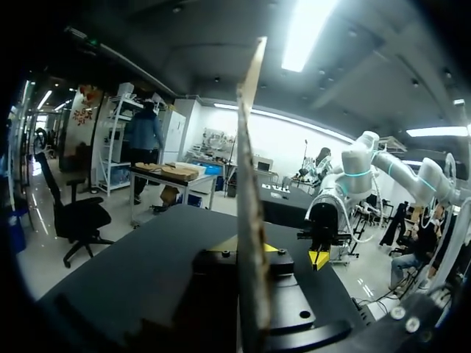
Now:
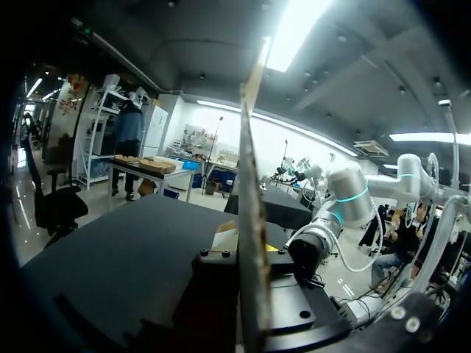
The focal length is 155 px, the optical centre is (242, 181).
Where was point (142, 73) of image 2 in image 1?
[156, 80]
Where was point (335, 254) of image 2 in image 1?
[357, 255]
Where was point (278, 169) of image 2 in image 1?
[300, 170]
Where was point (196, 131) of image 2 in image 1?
[215, 134]
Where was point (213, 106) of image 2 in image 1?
[231, 108]
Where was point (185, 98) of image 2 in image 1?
[201, 102]
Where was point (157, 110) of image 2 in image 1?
[174, 115]
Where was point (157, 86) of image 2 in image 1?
[173, 91]
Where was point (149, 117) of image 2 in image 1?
[167, 122]
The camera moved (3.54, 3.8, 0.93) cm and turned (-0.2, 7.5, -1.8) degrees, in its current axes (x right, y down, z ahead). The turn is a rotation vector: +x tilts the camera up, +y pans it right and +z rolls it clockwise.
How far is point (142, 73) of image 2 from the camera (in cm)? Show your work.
Match in image 1: (156, 80)
Lens distortion: too large to triangulate
Estimated depth: about 256.7 cm
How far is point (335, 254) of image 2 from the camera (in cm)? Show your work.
Match in image 1: (357, 255)
Lens distortion: too large to triangulate
Estimated depth: about 183.9 cm
